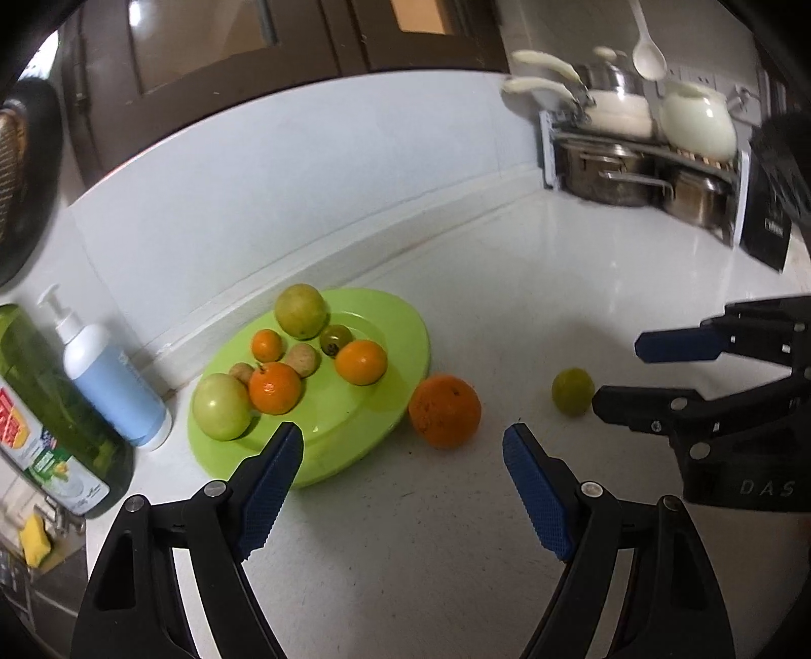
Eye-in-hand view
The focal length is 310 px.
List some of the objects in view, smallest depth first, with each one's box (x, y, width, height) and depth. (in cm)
orange fruit: [408, 374, 74, 75]; 16.2 cm
light green round fruit: [551, 368, 44, 49]; 16.5 cm
light green round fruit: [192, 373, 59, 68]; 19.0 cm
green plate: [188, 288, 241, 199]; 20.6 cm
orange fruit: [248, 362, 54, 53]; 20.8 cm
orange fruit: [335, 340, 52, 46]; 21.2 cm
small green fruit: [319, 324, 35, 34]; 24.7 cm
orange fruit: [251, 329, 32, 34]; 26.1 cm
light green round fruit: [274, 284, 54, 57]; 26.4 cm
stainless steel pot: [561, 140, 94, 66]; 40.4 cm

